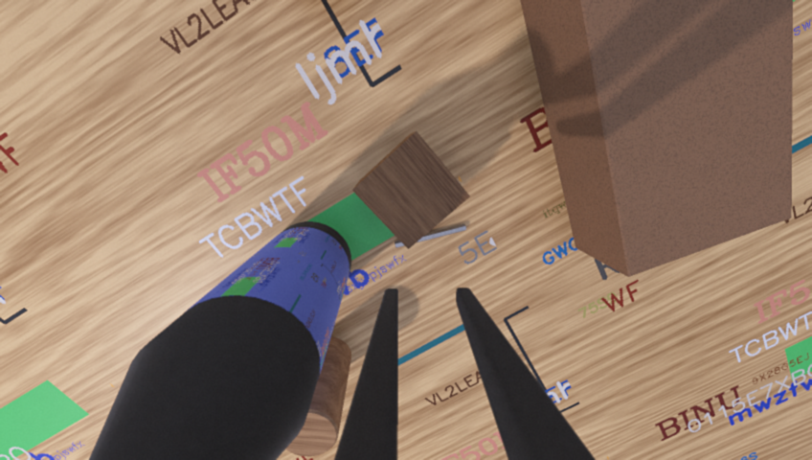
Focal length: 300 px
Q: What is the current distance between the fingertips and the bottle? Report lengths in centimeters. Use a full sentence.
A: From the fingertips, the distance to the bottle comes to 6.3 cm.
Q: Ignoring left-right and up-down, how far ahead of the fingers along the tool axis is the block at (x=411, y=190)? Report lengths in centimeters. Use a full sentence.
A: Projected onto the approach axis, the distance from the fingertips to the block at (x=411, y=190) comes to 5.5 cm.
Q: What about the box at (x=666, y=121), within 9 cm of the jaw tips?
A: No
